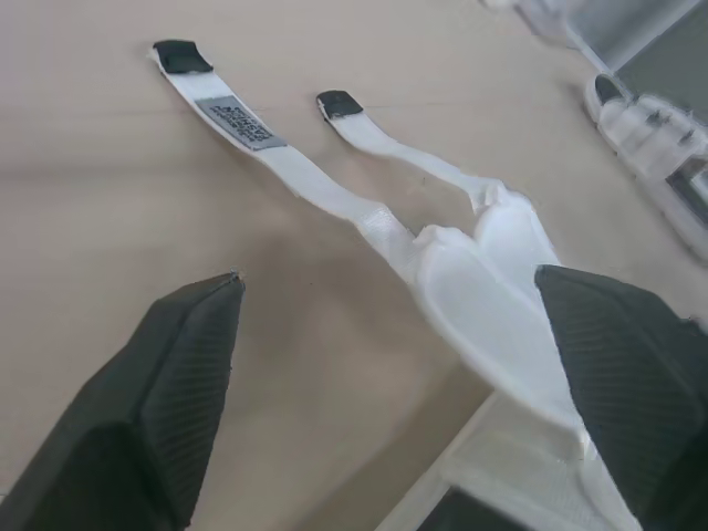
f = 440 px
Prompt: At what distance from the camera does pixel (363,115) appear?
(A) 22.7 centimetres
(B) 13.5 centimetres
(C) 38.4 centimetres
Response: A

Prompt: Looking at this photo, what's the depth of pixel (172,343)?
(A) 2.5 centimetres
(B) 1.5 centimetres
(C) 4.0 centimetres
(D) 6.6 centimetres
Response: D

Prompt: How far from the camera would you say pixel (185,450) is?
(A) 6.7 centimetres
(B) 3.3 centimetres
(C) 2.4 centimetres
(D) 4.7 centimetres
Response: A

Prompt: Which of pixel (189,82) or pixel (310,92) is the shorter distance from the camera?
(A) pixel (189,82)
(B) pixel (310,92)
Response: A

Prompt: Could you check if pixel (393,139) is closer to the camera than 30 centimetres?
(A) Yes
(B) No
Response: A

